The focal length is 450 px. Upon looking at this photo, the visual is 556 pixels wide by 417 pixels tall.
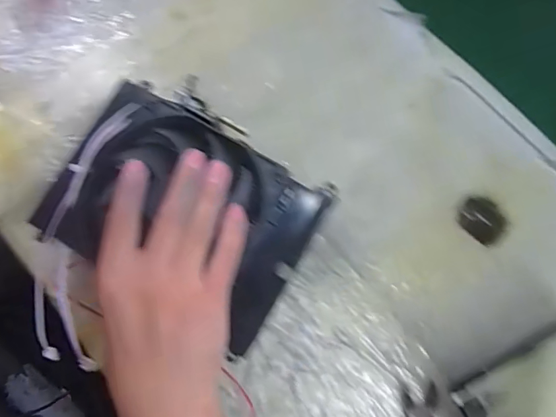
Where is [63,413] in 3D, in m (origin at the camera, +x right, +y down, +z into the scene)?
(-0.151, 0.144, 0.319)

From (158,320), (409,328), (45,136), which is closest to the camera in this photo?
(158,320)

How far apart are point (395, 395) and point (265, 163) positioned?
0.686 feet

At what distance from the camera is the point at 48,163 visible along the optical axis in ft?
1.322

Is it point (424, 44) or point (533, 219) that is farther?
point (424, 44)

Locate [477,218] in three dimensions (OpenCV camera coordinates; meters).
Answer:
(0.176, 0.008, 0.399)

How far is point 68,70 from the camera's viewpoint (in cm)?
43.3

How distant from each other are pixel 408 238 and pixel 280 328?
13.4 centimetres

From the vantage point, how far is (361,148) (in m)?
0.409

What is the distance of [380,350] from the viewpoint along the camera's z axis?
0.365 meters

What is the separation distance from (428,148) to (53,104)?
0.346 m

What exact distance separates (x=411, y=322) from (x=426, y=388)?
0.168 ft

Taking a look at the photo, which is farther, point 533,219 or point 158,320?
point 533,219

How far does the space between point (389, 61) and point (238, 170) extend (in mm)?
212

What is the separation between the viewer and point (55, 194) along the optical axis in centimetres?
33.4

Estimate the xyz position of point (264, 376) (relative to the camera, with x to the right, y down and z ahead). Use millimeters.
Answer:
(-11, 133, 359)

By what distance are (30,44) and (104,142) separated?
19.3 centimetres

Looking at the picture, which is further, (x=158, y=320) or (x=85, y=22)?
(x=85, y=22)

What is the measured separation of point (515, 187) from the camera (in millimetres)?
402

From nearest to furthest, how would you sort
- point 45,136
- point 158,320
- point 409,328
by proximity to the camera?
point 158,320 < point 409,328 < point 45,136

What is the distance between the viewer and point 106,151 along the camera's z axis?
12.79 inches

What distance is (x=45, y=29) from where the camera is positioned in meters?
0.441

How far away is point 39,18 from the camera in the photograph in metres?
0.444
